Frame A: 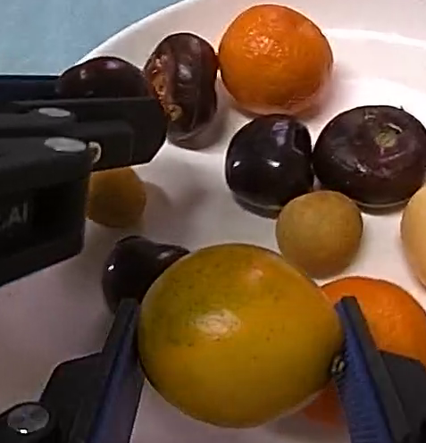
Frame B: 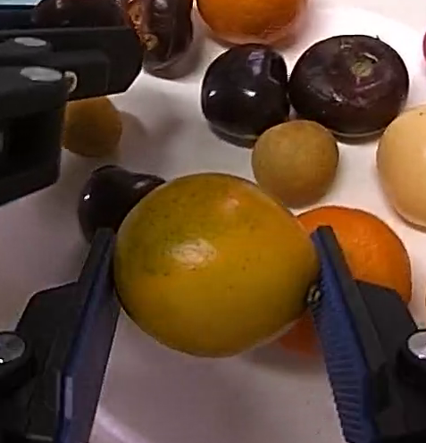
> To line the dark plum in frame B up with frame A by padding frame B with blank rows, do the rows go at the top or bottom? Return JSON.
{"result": "top"}
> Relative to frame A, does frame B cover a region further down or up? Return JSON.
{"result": "down"}
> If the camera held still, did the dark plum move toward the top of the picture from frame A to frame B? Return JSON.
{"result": "yes"}
